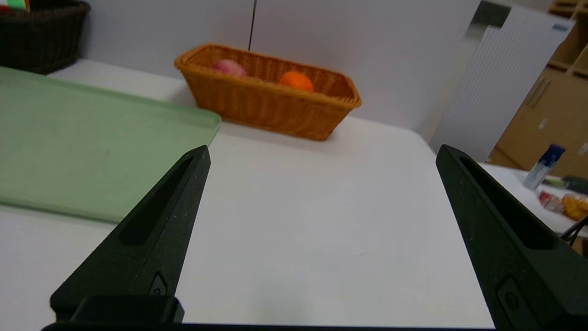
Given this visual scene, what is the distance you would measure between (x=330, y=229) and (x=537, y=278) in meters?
0.252

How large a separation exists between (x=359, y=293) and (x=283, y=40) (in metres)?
0.518

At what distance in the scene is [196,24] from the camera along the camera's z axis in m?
0.587

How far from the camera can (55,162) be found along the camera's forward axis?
0.306m

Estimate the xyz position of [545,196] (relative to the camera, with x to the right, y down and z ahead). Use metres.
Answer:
(0.940, 0.102, 1.121)

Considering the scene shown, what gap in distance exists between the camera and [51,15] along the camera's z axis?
0.470 m

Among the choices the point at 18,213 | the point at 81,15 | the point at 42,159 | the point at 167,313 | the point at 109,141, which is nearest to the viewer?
the point at 167,313

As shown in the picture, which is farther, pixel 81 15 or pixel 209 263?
pixel 81 15

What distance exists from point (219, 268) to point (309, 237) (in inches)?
3.75

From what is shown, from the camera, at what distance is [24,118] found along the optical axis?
360 millimetres

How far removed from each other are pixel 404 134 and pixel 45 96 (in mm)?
652

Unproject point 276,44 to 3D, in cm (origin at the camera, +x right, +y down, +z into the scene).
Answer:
(-4.1, -25.6, 61.3)

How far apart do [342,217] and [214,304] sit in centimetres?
17.4

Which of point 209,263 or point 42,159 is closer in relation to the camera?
point 209,263

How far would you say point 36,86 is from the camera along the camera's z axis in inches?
17.29

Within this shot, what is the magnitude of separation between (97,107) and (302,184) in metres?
0.317

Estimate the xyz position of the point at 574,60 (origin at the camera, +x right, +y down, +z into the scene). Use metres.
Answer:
(2.373, -0.926, 2.539)

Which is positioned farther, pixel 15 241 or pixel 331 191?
pixel 331 191

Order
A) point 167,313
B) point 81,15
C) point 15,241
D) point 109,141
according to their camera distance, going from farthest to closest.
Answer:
point 81,15
point 109,141
point 15,241
point 167,313

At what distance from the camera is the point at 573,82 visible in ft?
8.247

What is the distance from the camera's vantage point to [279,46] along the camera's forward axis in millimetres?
615

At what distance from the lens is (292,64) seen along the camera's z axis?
0.594m

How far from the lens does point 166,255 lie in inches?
3.33
